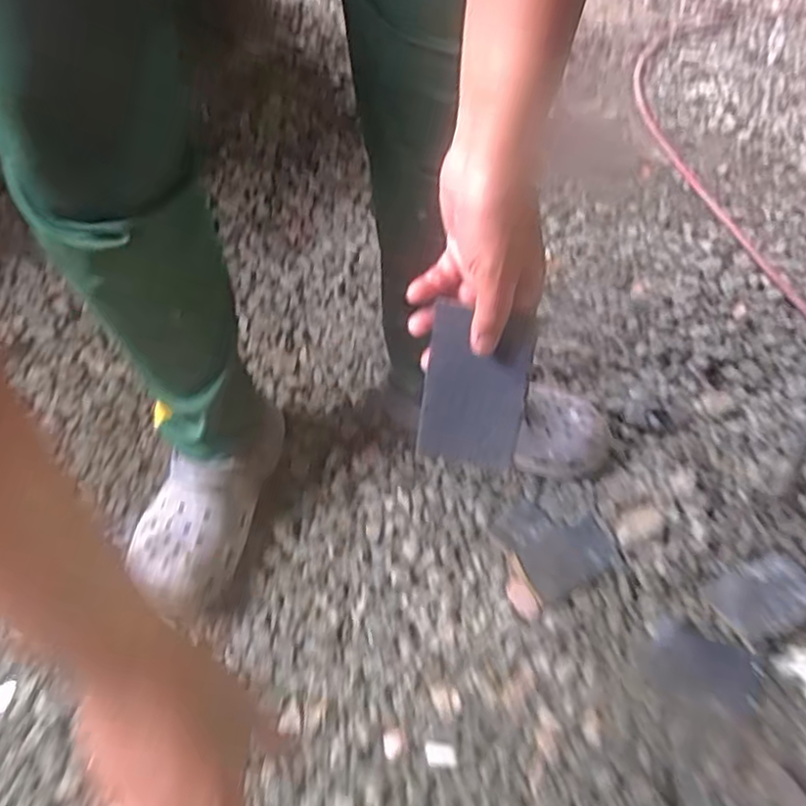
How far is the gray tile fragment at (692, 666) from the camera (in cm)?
71.7
